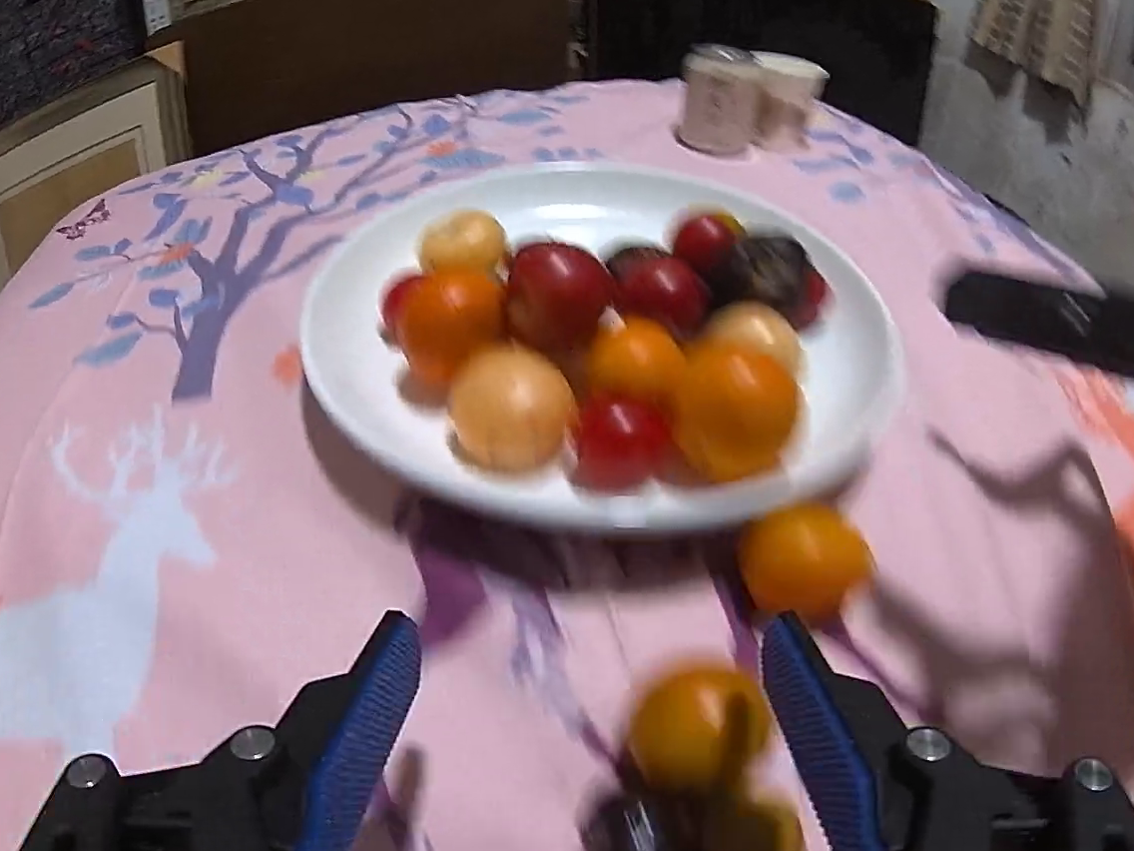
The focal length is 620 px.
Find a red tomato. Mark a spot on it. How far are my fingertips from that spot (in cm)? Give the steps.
Where the fingertips would meet: pixel (588, 629), depth ≈ 13.1 cm
Red tomato: pixel (623, 438), depth ≈ 19.4 cm
Forward = object depth − fingertip depth = 19.4 − 13.1 = 6.3 cm
Right of the fingertips ≈ 1.1 cm
Down from the fingertips ≈ -4.4 cm
Total distance = √(forward² + right² + down²) = √(6.3² + 1.1² + (-4.4)²) = 7.8 cm
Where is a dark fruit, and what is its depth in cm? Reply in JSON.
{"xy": [634, 844], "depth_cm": 12.2}
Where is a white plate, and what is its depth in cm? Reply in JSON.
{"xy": [595, 204], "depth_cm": 33.4}
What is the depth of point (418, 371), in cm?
22.3
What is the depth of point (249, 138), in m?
0.998
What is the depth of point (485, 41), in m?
1.056
